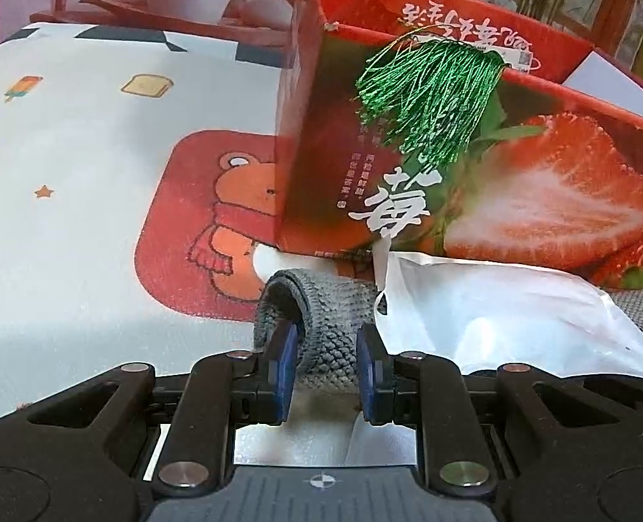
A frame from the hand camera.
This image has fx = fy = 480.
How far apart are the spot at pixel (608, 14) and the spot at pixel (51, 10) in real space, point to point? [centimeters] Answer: roughly 87.4 cm
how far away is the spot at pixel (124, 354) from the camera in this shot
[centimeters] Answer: That's 19.6 cm.
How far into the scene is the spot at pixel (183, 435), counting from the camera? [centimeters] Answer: Roughly 7.2 cm.
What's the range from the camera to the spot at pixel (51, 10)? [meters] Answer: I'd estimate 0.565 m.
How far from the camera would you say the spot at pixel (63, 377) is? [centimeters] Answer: Roughly 17.9 cm from the viewpoint.
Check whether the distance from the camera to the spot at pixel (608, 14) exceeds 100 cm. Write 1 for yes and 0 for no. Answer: 0
